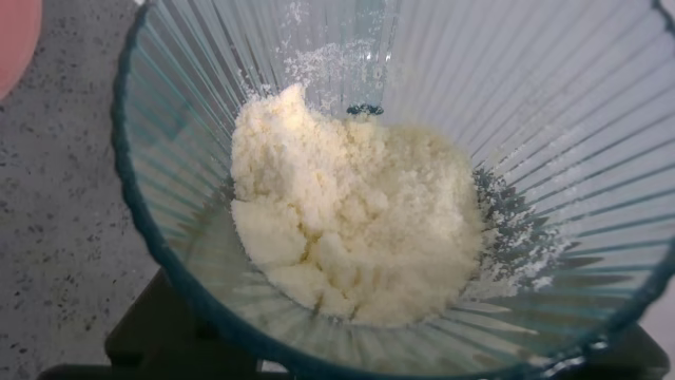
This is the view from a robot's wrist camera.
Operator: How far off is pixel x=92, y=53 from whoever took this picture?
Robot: 8.0 inches
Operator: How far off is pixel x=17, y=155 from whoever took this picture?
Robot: 6.7 inches
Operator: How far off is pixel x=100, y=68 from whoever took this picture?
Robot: 8.1 inches
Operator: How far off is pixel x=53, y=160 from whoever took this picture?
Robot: 7.2 inches
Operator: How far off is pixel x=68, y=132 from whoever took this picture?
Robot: 7.5 inches
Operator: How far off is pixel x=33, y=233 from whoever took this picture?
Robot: 6.9 inches
